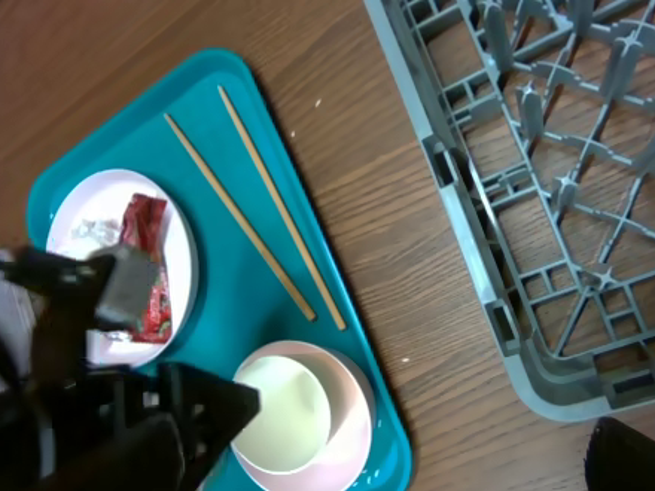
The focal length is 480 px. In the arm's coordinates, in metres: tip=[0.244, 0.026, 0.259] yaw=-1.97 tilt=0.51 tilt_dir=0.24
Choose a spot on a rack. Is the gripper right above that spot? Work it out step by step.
Rack: at (624, 165)
Where the gripper would land: (484, 327)
Gap right in the image ≈ 0.078 m
Gap up in the image ≈ 0.097 m
Image right, in the arm's axes = (cos(yaw), sin(yaw)) = (cos(-1.97), sin(-1.97)) = (-0.389, -0.921)
Image up, in the arm's axes = (-sin(yaw), cos(yaw)) = (0.921, -0.389)
Move = gap right × image right + gap up × image up = 0.078 × (-0.389, -0.921) + 0.097 × (0.921, -0.389) = (0.059, -0.110) m
New position = tip + move = (0.244, 0.026) + (0.059, -0.110) = (0.303, -0.084) m
Distance to move = √(0.059² + (-0.110)²) = 0.125 m
Lined up (within 0.02 m)? 0.125 ≥ 0.02, so no
